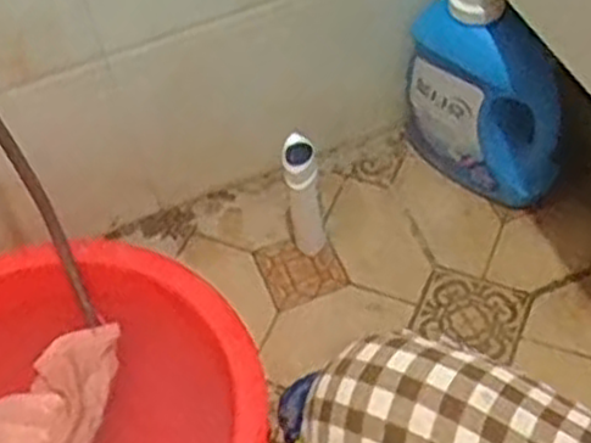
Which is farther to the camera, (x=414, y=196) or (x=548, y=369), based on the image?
(x=414, y=196)

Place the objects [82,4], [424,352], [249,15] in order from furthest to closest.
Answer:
[249,15] → [82,4] → [424,352]

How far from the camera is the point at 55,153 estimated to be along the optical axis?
3.386 ft

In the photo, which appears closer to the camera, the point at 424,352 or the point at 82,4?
the point at 424,352

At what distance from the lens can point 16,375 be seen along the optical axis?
0.966 metres

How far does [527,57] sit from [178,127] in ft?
1.352

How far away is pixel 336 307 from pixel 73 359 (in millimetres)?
307

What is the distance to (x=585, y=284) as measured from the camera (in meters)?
1.056

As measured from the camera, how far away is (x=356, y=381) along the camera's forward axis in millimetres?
444

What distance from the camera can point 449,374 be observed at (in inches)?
17.13

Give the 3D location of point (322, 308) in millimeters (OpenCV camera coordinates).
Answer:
(32, 103, 1085)

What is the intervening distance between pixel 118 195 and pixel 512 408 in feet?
2.548

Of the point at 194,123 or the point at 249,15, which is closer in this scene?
the point at 249,15

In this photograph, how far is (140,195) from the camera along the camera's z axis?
114.1 centimetres

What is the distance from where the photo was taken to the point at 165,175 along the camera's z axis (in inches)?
44.94

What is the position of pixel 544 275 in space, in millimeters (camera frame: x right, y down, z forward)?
(293, 64, 1075)

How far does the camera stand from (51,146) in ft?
3.347

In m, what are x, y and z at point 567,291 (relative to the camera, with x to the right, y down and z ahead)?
(0.312, 0.080, 1.049)

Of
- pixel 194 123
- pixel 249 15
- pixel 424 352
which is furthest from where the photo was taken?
pixel 194 123

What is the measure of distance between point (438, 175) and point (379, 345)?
716 mm

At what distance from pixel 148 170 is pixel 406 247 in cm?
32.9

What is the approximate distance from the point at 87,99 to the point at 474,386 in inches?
26.90

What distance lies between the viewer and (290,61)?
3.505ft
